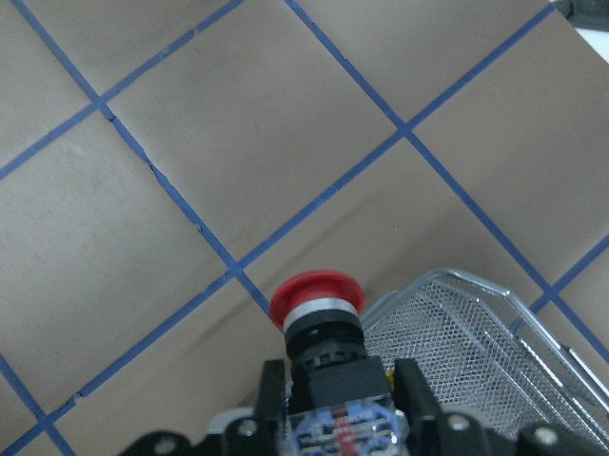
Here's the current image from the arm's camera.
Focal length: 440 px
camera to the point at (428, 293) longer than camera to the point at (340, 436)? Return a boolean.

True

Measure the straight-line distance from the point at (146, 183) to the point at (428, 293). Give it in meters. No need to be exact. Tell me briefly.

About 0.32 meters, straight-line.

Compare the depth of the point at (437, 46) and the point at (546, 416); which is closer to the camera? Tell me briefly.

The closer one is the point at (546, 416).

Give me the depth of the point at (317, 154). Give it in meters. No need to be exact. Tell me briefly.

About 0.48 meters.

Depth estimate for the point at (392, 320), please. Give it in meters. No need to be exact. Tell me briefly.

The camera is 0.44 meters from the point at (392, 320).

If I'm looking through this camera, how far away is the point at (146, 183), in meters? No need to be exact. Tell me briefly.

It's about 0.47 meters away.

